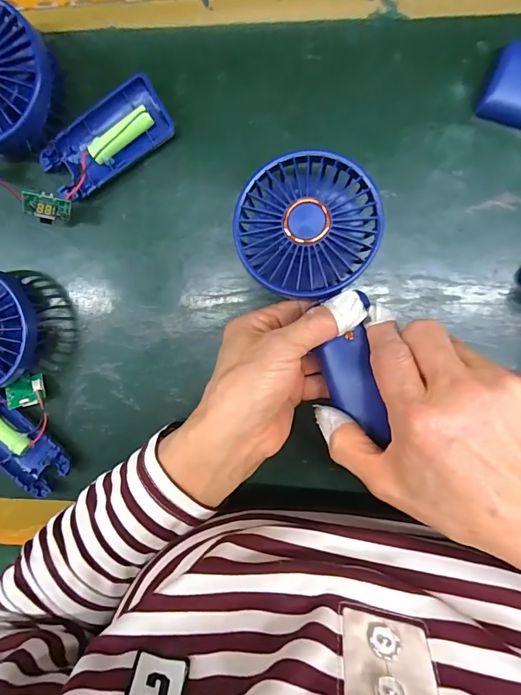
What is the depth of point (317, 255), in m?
0.230
